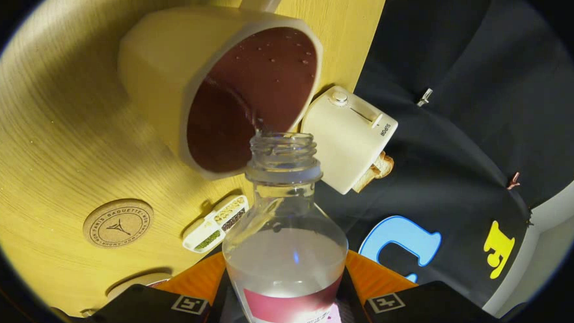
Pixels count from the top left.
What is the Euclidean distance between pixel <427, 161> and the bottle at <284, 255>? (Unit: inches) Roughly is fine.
It comes to 37 inches.
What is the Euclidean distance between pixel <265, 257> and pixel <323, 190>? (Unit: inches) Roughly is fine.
It comes to 25 inches.
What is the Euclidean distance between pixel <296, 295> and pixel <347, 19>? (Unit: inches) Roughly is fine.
It comes to 17 inches.
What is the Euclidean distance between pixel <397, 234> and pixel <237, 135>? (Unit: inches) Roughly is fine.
It comes to 29 inches.
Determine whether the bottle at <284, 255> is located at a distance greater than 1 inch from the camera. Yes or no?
yes
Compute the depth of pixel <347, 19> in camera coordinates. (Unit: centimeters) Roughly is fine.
Its depth is about 29 centimeters.
